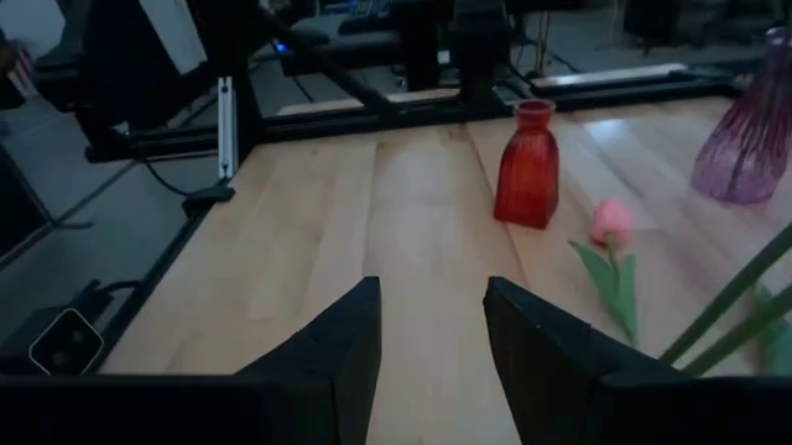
Q1. If the image is turned a quarter turn counterclockwise, does the pink vase at <740, 161> end up lower or higher than the red vase at <526, 198>?
A) higher
B) lower
A1. A)

Q2. If columns are counted from the image's left edge, is the red vase at <526, 198>'s column number minus the pink vase at <740, 161>'s negative or positive?
A) positive
B) negative
A2. B)

